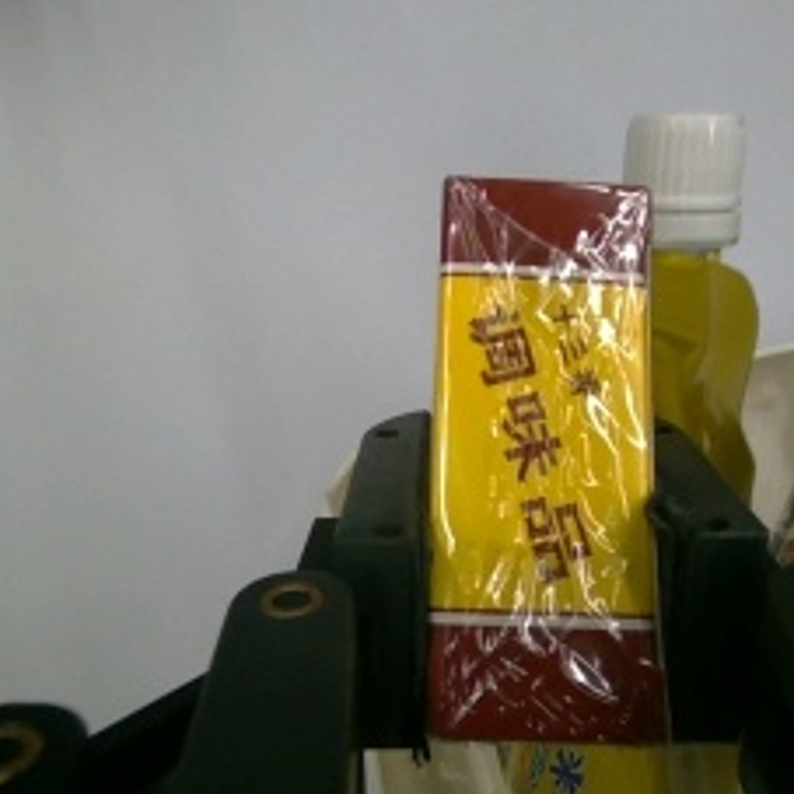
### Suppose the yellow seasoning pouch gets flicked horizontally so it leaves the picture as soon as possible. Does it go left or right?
Right.

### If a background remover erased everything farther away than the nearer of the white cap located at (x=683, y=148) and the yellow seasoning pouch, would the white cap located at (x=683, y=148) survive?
No.

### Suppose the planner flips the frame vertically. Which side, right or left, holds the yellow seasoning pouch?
Right.

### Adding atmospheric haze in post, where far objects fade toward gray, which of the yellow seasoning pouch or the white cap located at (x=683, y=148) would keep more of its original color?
The yellow seasoning pouch.

